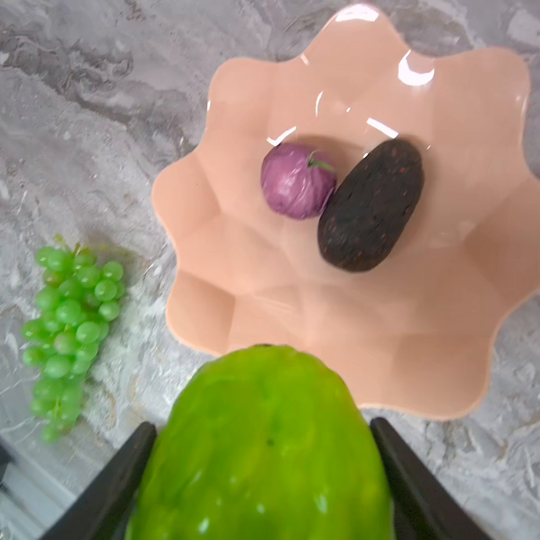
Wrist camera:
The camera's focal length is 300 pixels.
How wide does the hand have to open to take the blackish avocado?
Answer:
Around 4.7 cm
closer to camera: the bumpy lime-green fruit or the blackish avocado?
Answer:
The bumpy lime-green fruit
